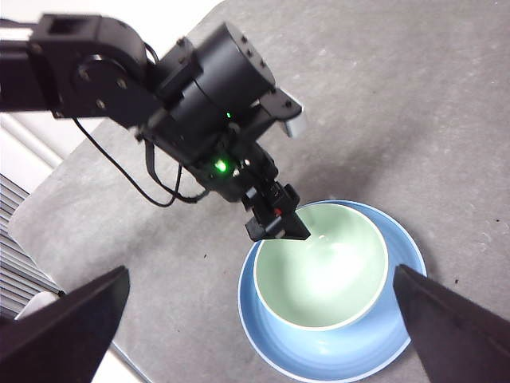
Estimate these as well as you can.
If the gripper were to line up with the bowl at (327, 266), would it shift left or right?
right

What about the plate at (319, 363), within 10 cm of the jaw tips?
no

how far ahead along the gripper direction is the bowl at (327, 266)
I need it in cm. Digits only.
24.0

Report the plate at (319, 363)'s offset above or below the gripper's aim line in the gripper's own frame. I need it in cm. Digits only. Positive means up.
-20.9

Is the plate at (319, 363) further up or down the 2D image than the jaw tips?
down

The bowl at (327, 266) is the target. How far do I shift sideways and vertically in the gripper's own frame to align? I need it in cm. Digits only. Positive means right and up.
(7.3, -15.4)

